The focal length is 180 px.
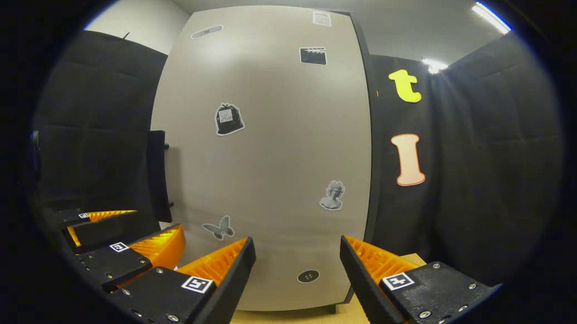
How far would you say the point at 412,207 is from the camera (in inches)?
25.75

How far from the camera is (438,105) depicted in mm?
671

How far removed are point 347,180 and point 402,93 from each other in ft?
2.76

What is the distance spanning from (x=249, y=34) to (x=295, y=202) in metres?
0.32

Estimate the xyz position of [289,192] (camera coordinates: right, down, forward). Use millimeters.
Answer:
(1, 44, 224)

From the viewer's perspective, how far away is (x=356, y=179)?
21.2cm

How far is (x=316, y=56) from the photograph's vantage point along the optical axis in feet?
0.70

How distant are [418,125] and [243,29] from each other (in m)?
0.88

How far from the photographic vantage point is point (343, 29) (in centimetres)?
20.2

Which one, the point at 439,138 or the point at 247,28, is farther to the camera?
the point at 439,138

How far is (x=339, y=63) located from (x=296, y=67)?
6.2cm

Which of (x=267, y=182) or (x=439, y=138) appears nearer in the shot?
(x=267, y=182)

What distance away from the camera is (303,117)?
0.722 ft

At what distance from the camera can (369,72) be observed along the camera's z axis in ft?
0.67

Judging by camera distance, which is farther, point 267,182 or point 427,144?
point 427,144

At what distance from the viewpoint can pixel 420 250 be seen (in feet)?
1.99

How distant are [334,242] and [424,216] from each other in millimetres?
741

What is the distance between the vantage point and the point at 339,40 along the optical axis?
20.5 cm

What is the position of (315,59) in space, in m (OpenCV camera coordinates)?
(0.037, -0.166, 0.214)

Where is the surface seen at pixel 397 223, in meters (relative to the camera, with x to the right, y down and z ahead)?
(0.492, 0.320, 0.653)
